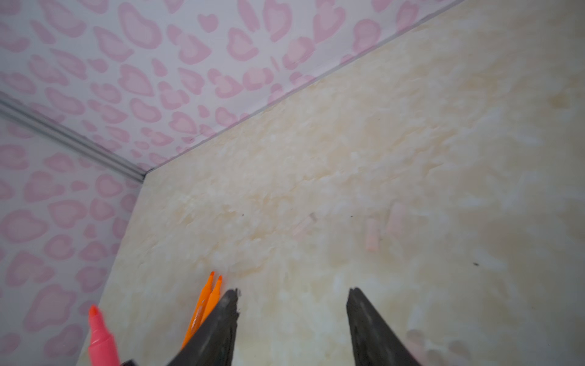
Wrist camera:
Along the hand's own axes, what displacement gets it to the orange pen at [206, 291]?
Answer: left: 13.5 centimeters, down: 20.9 centimeters, forward: 16.4 centimeters
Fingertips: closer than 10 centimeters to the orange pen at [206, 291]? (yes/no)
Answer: no
